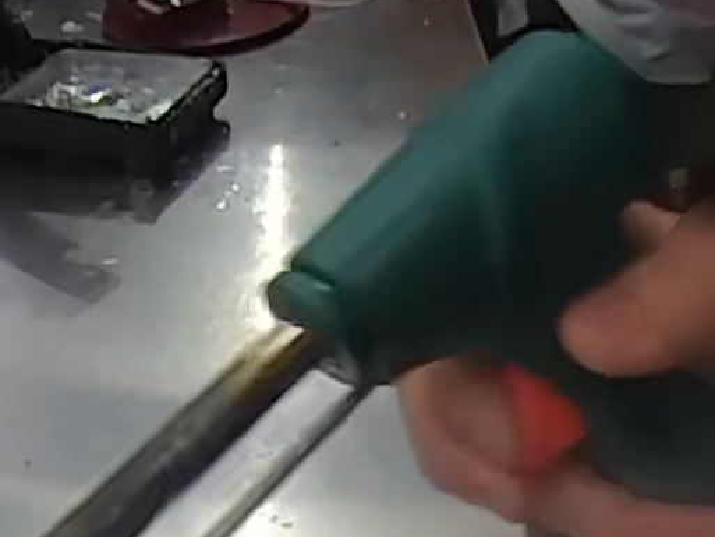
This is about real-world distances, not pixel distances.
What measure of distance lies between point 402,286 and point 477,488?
59 mm

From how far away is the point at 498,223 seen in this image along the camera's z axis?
22.2 cm

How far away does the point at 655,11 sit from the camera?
39.65 inches

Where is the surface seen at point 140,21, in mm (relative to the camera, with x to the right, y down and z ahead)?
(-127, -144, 608)

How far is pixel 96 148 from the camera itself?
478 millimetres

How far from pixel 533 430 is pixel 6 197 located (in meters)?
0.362

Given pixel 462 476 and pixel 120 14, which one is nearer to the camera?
pixel 462 476

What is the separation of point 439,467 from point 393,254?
5.8 cm

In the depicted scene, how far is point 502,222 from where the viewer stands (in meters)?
0.223

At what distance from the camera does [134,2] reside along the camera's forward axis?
61.9 cm

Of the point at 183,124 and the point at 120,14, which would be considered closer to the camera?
the point at 183,124

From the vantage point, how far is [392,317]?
0.209m

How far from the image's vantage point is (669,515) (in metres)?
0.253

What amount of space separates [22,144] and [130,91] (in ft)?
0.212

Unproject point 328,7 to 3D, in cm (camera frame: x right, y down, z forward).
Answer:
(-1.8, -15.9, 64.8)

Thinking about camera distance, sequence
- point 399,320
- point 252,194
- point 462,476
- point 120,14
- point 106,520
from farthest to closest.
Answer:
point 120,14 → point 252,194 → point 462,476 → point 399,320 → point 106,520

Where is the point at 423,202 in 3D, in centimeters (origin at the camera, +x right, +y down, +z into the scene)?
(1.3, -1.3, 21.3)

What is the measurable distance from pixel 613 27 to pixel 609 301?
84.7 centimetres

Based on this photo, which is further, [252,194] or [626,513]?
[252,194]

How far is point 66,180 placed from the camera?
0.492 m

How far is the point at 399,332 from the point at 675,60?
901mm

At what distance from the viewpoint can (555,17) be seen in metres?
1.036

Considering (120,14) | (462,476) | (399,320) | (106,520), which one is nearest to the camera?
(106,520)
